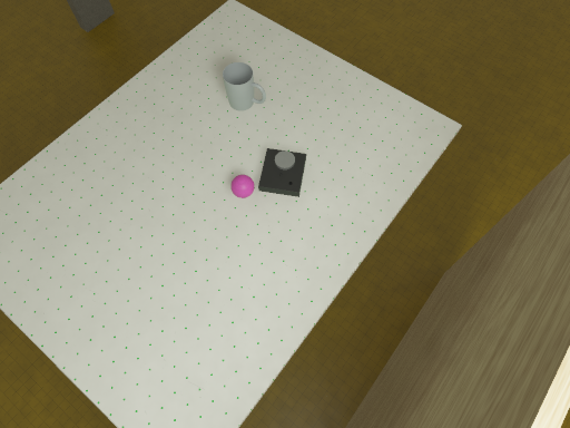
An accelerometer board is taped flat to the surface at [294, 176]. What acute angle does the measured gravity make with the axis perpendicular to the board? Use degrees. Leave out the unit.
2
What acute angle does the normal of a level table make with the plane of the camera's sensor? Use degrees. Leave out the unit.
64
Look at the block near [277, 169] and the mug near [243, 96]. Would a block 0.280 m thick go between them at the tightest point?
No
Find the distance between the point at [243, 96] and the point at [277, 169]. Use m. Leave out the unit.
0.215
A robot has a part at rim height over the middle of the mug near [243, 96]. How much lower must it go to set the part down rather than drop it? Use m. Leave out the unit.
0.097
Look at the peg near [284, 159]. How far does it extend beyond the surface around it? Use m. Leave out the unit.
0.008
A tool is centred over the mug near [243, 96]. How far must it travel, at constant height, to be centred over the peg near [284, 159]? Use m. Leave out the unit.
0.234
